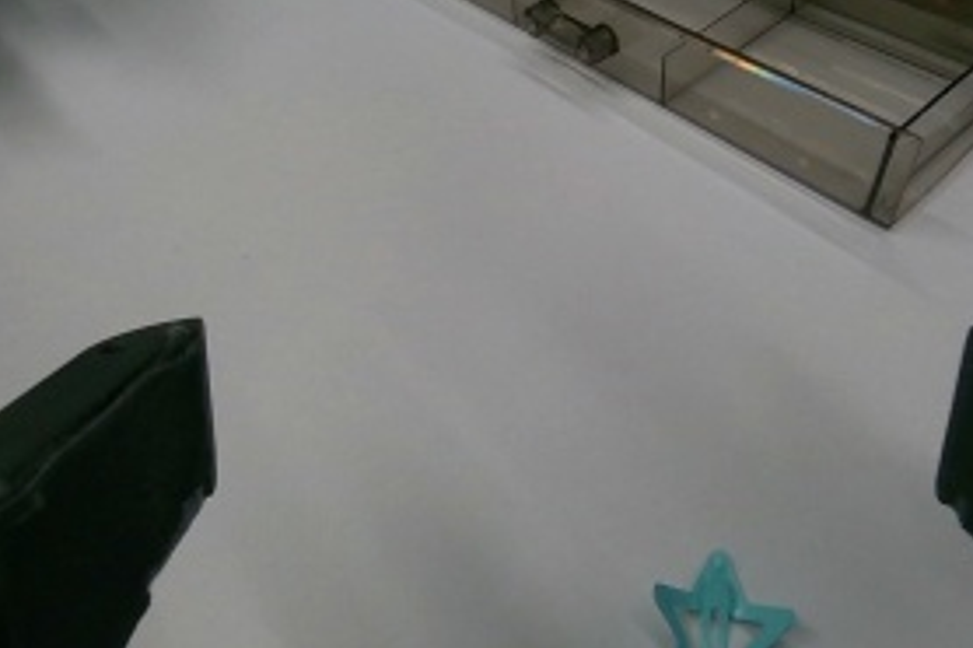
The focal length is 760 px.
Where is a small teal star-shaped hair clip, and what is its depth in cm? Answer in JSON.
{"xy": [715, 607], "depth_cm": 14.3}
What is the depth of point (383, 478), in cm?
16.9
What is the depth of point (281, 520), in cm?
16.5
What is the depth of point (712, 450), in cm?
16.4
